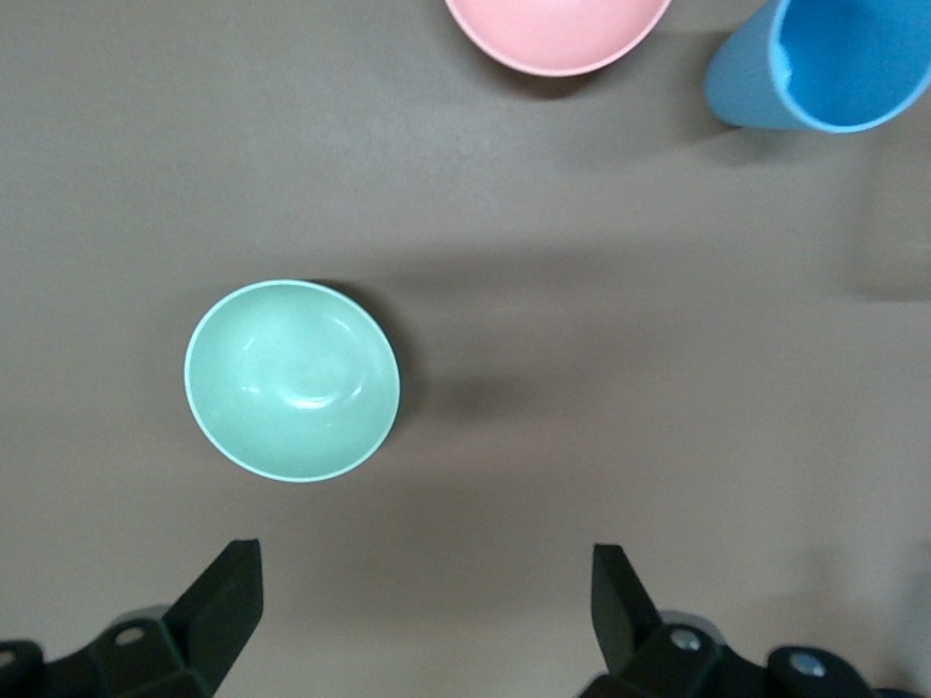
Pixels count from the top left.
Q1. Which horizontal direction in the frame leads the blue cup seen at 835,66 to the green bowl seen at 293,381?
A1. left

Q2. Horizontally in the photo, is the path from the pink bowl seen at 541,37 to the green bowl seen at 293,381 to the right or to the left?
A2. left

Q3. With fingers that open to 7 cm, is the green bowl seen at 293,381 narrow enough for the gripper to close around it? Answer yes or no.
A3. no

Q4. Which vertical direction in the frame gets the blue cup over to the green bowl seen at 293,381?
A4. down

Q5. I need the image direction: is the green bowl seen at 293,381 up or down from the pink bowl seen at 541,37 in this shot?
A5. down

